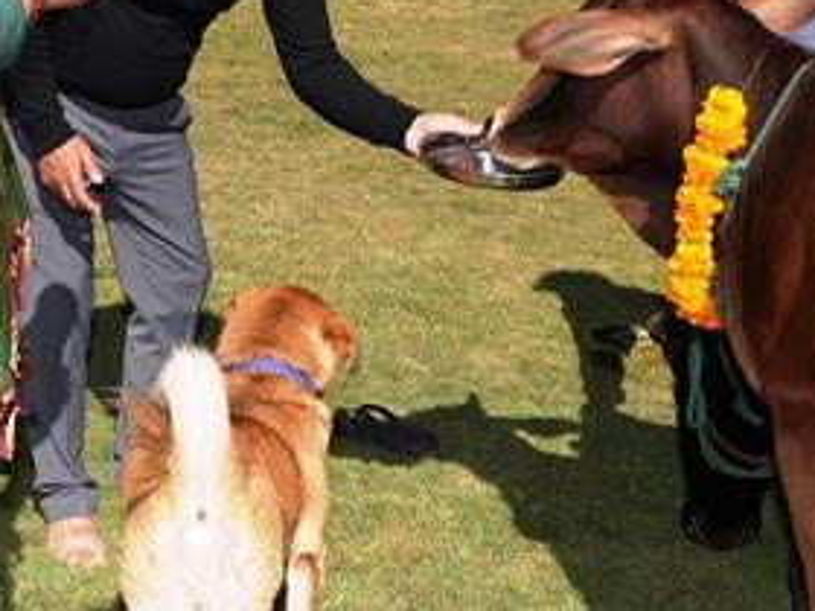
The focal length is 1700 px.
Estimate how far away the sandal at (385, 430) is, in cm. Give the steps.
Endpoints: (335, 412), (438, 453)
Real size ≈ 38.0 cm
Apparent size = √((438 - 335)² + (453 - 412)²) = 111 px
Depth = focal length · real size / apparent size = 1700 · 38.0 / 111 = 582.0 cm
